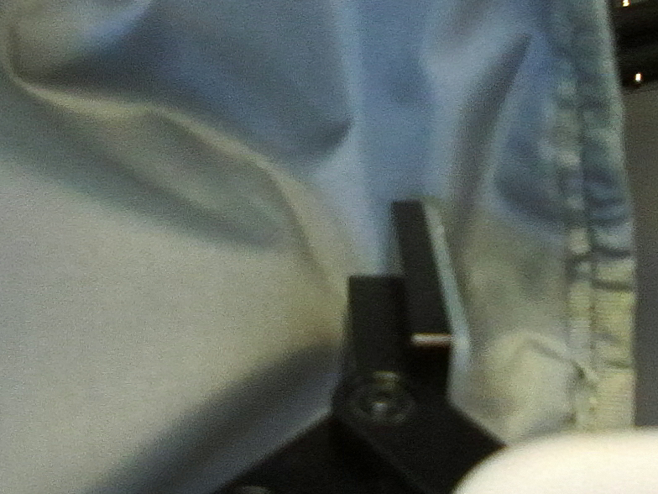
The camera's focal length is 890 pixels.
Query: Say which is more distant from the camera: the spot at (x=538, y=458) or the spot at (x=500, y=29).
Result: The spot at (x=500, y=29).
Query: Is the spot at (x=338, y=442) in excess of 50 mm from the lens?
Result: Yes.
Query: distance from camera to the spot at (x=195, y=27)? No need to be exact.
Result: 157 mm.
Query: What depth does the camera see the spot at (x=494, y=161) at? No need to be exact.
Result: 159 mm.
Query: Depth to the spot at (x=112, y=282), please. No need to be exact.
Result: 149 mm.
